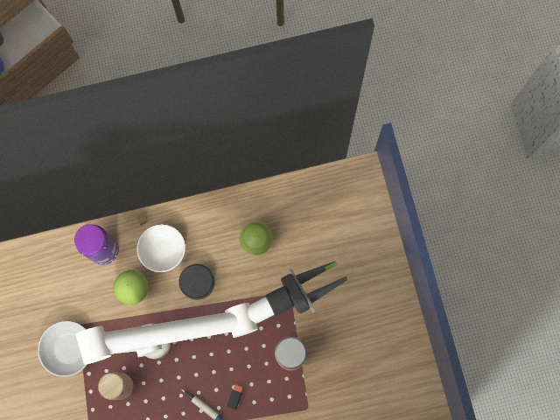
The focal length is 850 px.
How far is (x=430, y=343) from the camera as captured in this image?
203.5 cm

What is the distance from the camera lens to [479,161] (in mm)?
3093

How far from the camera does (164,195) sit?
9.305 feet

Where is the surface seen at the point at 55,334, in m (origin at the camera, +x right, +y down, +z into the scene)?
(-0.542, 0.301, 2.042)

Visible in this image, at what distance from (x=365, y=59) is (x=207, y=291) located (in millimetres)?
682

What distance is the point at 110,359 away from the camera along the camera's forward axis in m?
2.04

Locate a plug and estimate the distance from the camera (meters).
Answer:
(234,397), 2.003 meters

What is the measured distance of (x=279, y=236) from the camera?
2.10 metres

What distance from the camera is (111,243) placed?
200.7 cm

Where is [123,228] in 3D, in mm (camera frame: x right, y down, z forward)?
(-389, 47, 2108)

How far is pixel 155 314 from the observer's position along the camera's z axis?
2061 millimetres

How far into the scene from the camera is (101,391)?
6.276ft

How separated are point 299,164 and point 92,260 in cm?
103.8

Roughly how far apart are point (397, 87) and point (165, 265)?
142.9 cm

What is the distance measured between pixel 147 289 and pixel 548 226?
5.366 feet

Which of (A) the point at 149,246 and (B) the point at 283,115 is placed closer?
(A) the point at 149,246

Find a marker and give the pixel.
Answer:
(203, 406)

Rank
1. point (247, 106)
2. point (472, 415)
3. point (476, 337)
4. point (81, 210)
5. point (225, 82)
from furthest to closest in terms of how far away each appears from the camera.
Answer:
1. point (476, 337)
2. point (81, 210)
3. point (247, 106)
4. point (225, 82)
5. point (472, 415)

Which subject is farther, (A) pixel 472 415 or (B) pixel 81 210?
(B) pixel 81 210
